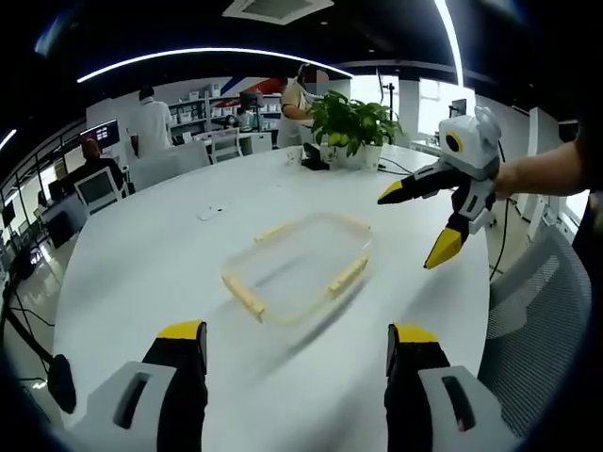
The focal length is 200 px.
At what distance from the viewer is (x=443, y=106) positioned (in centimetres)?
345.8

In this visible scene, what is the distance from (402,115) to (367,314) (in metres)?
6.207

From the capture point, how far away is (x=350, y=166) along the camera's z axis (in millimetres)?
775

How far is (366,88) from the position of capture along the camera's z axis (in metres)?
4.820

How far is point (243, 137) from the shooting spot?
3.085 meters

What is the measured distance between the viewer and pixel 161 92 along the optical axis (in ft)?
11.783

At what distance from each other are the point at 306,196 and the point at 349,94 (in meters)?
6.759

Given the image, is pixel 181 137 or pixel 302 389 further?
pixel 181 137

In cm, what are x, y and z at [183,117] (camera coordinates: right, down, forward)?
(-332.1, -334.6, 433.8)

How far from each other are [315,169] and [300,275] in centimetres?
58.0

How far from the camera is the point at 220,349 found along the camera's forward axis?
181 mm

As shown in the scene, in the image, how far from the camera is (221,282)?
26.8 centimetres

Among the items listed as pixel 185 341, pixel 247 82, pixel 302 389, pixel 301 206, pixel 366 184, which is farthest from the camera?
pixel 247 82

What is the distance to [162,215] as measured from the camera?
1.551 feet

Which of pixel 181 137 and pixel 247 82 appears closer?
pixel 181 137

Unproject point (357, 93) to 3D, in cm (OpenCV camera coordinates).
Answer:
(193.1, -452.1, 510.3)

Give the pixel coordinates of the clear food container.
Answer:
(300,267)

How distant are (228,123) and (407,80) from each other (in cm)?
539.9
